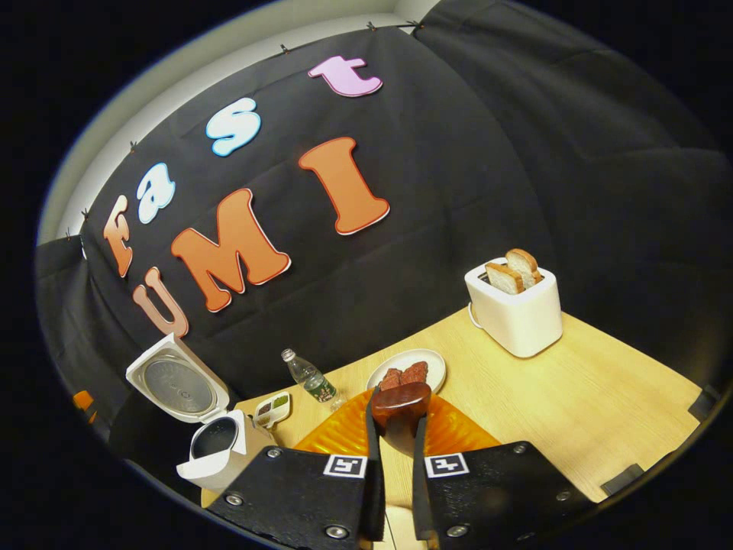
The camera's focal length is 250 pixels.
How far does the surface at (506, 137) lie from the point of view of this shot?
(A) 573 mm (B) 189 mm (C) 329 mm (D) 108 mm
A
the depth at the toaster near (518, 309)?
(A) 141 mm (B) 216 mm (C) 332 mm (D) 509 mm
C
For this image, determine the depth of the surface at (453, 143).
(A) 296 mm (B) 1173 mm (C) 589 mm (D) 149 mm
C
Camera distance of the surface at (418, 209)?
(A) 293 mm (B) 197 mm (C) 435 mm (D) 647 mm
D
Is the gap between the camera and the surface at (440, 143) smaller than 300 mm?
(A) Yes (B) No
B
Which of the surface at (439, 328) and the surface at (534, 376) is at the front, depth-wise?
(A) the surface at (534, 376) (B) the surface at (439, 328)
A
